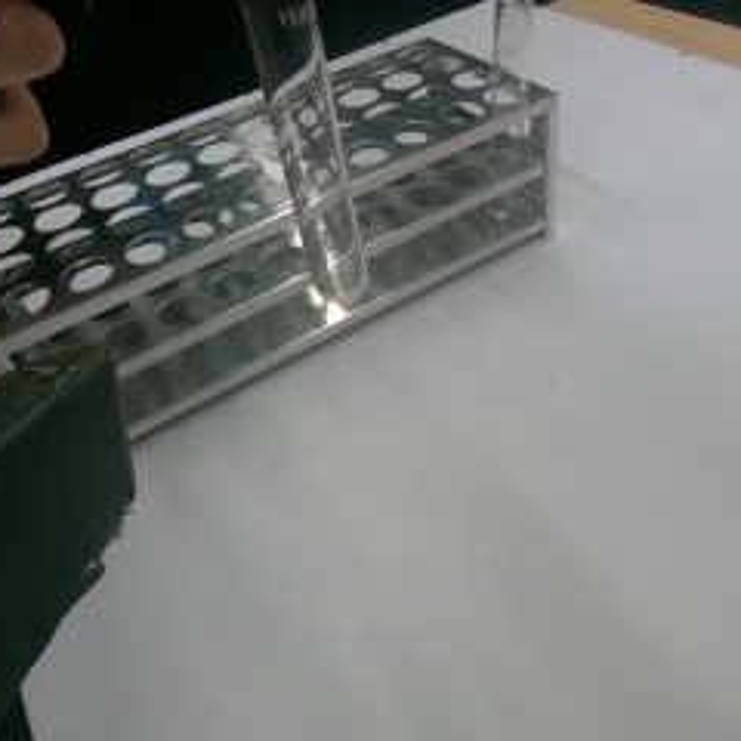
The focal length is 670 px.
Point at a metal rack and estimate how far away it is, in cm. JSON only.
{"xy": [137, 257], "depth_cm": 24.2}
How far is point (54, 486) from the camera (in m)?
0.07
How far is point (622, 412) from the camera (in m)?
0.26
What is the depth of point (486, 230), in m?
0.32
